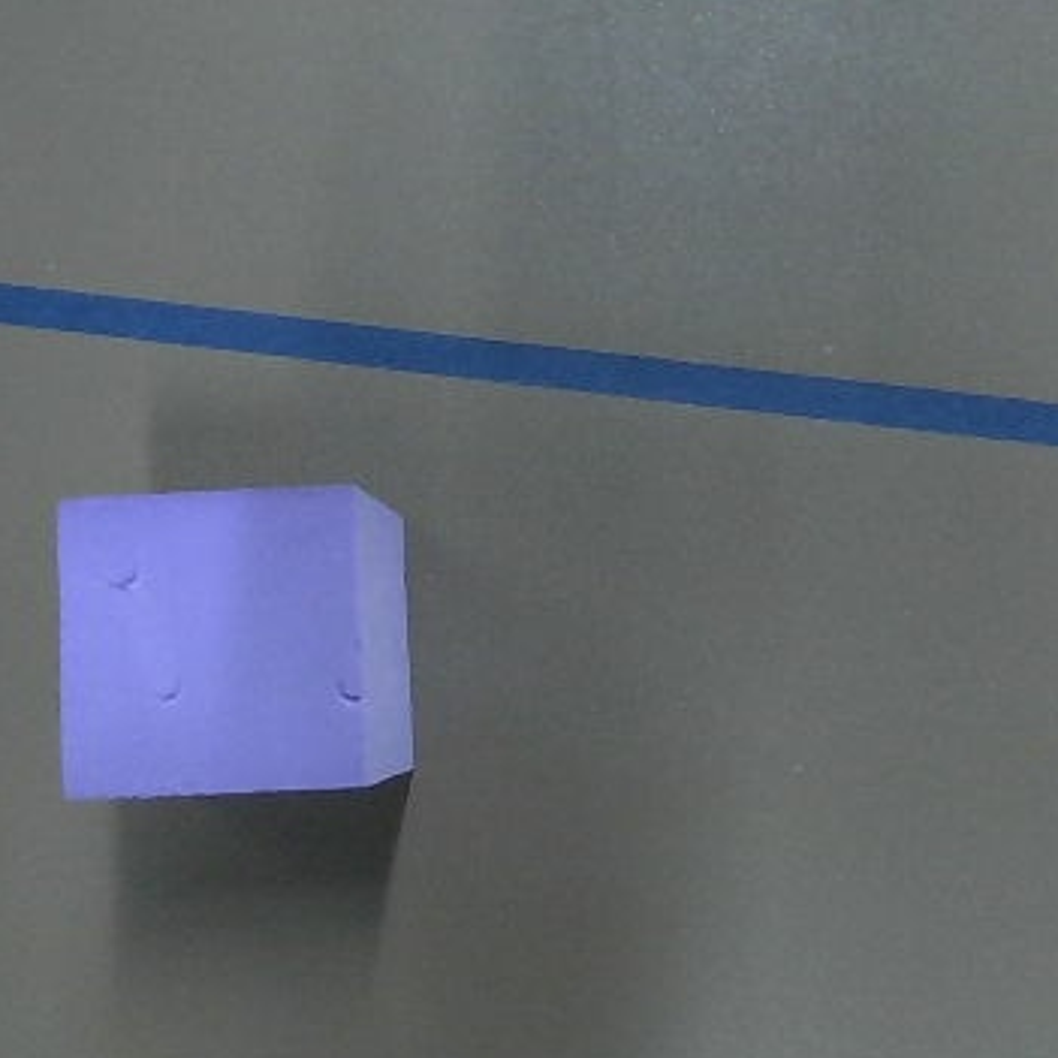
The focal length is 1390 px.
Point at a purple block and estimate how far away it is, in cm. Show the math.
Location: (230, 619)
Endpoints: (225, 493), (239, 791)
Apparent size = sqrt((239 - 225)^2 + (791 - 493)^2) = 298 px
Actual size: about 5.9 cm
Depth = focal length * actual size / apparent size = 1390 * 5.9 / 298 = 27.5 cm
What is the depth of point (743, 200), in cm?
33.6
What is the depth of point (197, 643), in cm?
27.6
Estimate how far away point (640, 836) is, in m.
0.328
